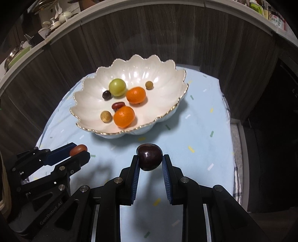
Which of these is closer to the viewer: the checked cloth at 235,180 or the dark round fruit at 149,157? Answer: dark round fruit
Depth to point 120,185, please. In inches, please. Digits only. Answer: 2.9
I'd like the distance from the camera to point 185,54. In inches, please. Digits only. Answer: 17.0
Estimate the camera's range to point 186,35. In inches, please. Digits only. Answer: 13.9
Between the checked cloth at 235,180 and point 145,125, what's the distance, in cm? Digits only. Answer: 19.8
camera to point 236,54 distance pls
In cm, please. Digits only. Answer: 33.4
